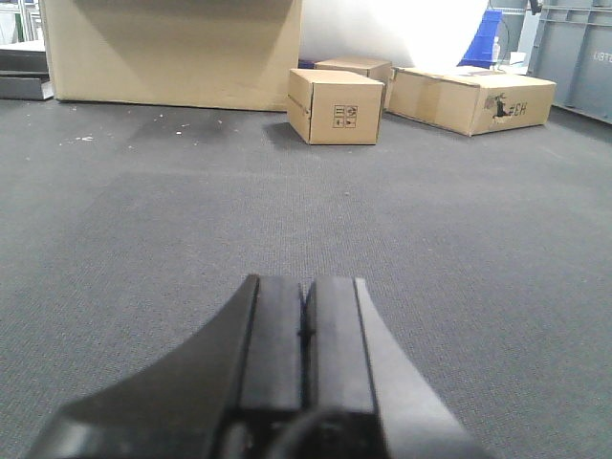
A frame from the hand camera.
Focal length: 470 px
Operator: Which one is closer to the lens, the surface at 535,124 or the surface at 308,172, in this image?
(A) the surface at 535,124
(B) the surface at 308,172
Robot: (B)
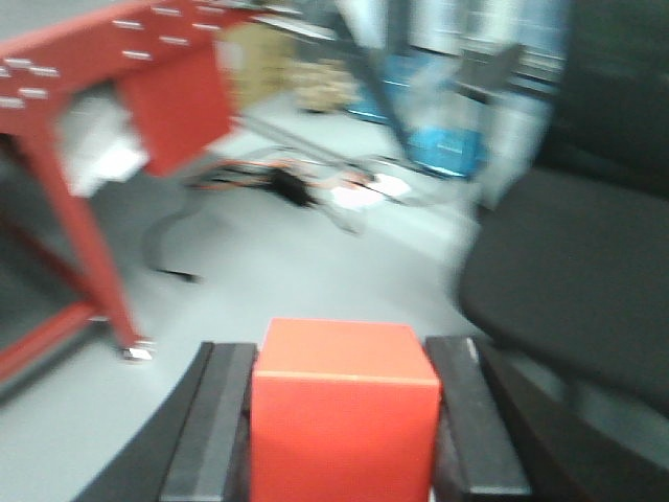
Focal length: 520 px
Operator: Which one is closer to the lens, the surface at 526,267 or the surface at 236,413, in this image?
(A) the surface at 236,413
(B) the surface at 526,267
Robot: (A)
